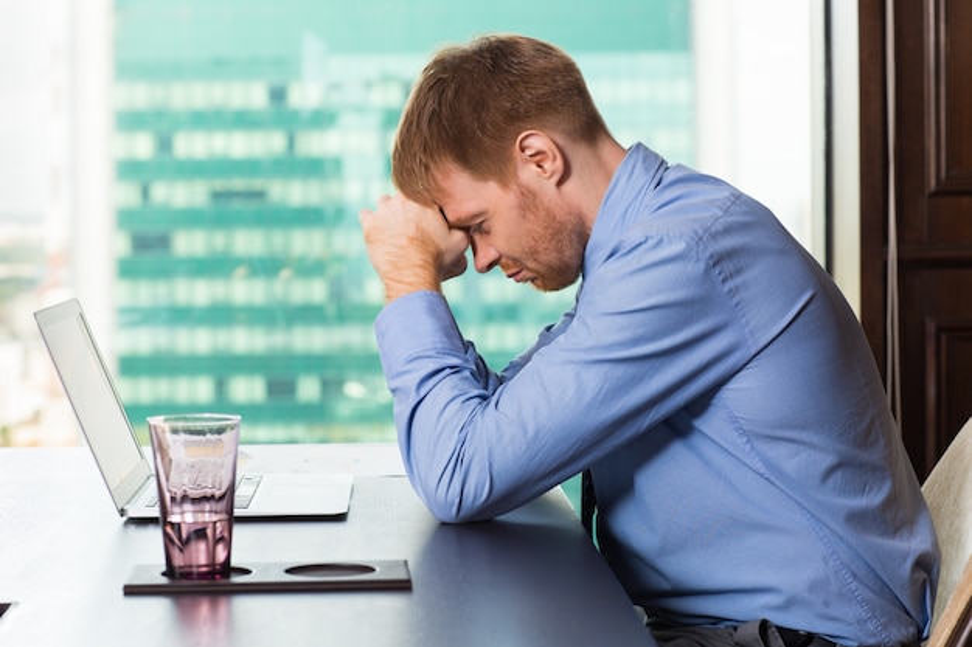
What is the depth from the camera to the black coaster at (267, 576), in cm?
211.5
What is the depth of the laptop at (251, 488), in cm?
259.2
